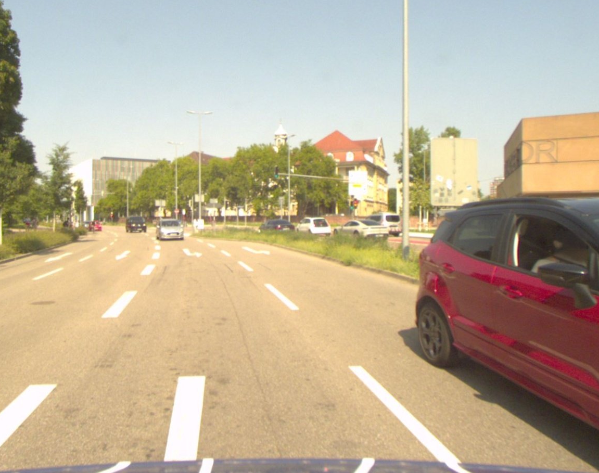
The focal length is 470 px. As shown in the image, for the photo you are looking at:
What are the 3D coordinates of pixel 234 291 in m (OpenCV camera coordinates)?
(-1.59, 1.23, 10.67)

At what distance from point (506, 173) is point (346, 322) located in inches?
1601

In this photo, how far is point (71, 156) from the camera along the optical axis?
29.5 metres

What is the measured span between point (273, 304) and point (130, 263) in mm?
9973

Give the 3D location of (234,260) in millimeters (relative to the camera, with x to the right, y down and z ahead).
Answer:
(-2664, 936, 17782)

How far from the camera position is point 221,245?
26.7 m

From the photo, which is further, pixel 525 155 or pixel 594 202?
pixel 594 202

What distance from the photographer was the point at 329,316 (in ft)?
26.4

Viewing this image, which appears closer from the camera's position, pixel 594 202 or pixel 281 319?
pixel 281 319

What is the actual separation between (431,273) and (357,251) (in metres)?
10.6

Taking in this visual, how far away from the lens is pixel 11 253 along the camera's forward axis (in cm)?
1831

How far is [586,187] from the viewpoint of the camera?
3200 centimetres

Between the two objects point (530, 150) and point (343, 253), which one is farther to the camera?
point (530, 150)

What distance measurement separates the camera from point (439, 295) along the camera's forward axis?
188 inches

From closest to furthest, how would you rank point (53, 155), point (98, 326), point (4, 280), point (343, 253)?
point (98, 326) → point (4, 280) → point (343, 253) → point (53, 155)

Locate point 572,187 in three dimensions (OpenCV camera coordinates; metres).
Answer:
(15.66, -2.97, 32.19)

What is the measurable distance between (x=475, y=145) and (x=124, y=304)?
8913mm

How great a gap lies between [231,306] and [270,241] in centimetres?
1737

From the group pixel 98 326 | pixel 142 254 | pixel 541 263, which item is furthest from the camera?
pixel 142 254

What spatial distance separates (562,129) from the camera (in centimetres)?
3222

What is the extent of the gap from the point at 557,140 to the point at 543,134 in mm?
804

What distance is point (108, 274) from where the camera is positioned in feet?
45.3

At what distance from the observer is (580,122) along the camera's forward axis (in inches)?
1259
